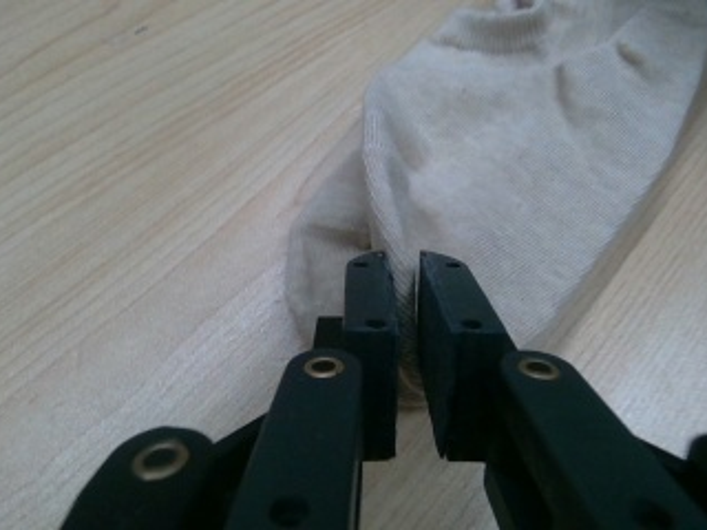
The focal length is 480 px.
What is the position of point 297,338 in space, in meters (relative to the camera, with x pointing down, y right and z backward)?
(0.020, -0.015, -0.130)

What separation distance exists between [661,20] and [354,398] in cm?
20.8

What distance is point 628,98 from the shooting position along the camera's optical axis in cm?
16.9

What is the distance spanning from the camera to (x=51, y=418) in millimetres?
122

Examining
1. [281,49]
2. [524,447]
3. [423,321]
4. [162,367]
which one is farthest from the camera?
[281,49]

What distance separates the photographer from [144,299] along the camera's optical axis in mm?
138

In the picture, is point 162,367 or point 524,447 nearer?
point 524,447

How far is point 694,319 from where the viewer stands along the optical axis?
0.136m

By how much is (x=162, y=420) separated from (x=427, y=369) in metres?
0.073

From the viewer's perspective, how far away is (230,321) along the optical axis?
13.5 centimetres

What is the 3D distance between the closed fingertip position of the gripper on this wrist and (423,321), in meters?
0.018

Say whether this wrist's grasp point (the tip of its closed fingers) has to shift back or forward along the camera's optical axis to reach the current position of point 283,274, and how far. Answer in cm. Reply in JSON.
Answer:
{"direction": "forward", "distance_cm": 2.6}

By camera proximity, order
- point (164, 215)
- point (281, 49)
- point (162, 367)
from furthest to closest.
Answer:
point (281, 49) → point (164, 215) → point (162, 367)

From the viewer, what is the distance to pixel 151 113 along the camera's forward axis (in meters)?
0.172

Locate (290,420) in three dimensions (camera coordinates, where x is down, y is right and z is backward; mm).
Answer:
(20, -8, -60)

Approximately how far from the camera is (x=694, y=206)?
0.504 feet

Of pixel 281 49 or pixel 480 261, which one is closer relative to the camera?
pixel 480 261

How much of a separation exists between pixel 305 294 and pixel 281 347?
16 millimetres

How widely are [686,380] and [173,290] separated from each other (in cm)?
14.4

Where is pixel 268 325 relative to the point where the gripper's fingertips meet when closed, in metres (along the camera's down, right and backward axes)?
(0.009, -0.034, -0.021)

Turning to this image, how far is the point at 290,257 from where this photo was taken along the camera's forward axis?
14.0 cm

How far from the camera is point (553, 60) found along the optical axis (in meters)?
0.176

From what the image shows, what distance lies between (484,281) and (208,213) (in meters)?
0.087

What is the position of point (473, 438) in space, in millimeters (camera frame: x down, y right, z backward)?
(28, 20, -78)

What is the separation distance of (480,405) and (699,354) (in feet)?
0.303

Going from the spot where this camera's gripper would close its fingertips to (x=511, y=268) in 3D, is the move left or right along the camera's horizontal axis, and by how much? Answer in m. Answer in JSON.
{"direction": "right", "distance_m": 0.032}

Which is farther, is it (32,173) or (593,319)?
(32,173)
